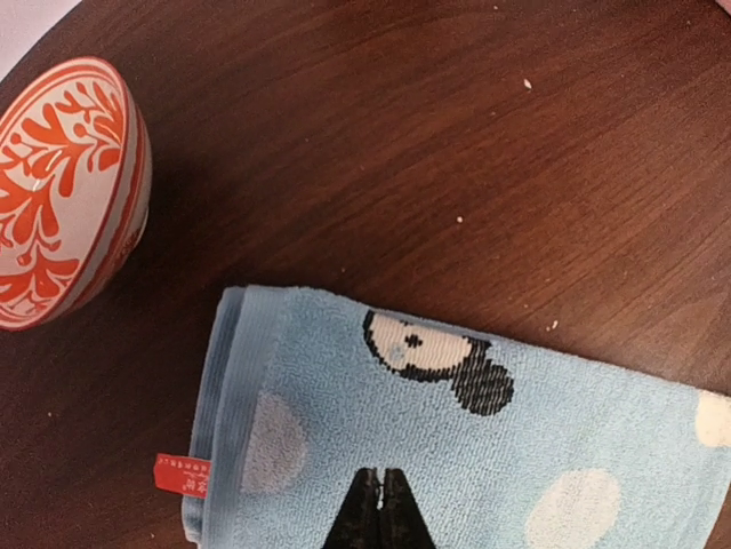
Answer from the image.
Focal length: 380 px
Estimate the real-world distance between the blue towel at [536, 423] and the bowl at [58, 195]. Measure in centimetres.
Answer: roughly 24.4 cm
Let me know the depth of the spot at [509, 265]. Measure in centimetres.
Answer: roughly 14.9 cm
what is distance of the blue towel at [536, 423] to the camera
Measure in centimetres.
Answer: roughly 13.0 cm
